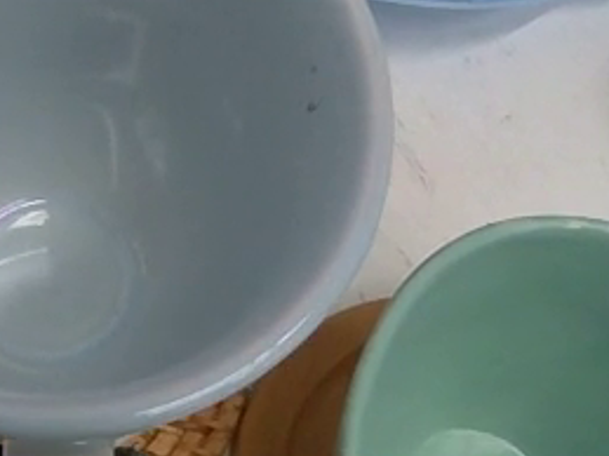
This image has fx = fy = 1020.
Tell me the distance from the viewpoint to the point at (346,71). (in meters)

Roughly 0.138 m.

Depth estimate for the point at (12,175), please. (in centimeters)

Roughly 16.5 cm.

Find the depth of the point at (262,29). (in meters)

Roughly 0.146 m.

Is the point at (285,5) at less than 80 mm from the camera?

Nope.

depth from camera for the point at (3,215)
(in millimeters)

Roughly 167 mm.

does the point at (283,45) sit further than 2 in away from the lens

Yep.

